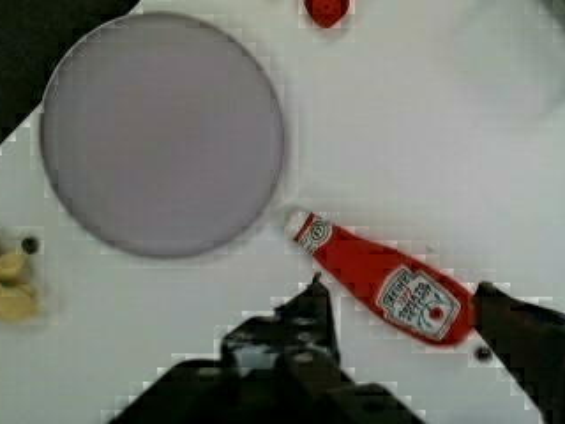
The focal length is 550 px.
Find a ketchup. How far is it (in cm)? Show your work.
Location: (380, 280)
Edge pixels: (365, 305), (395, 249)
Size in the image = √((395 − 365)² + (305 − 249)²) = 64 px
Actual size ≈ 6.2 cm
Depth = focal length × actual size ÷ size in the image = 550 × 6.2 ÷ 64 = 53.3 cm
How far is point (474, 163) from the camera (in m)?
0.565
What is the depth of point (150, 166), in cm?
54.1
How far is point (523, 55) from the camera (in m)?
0.570
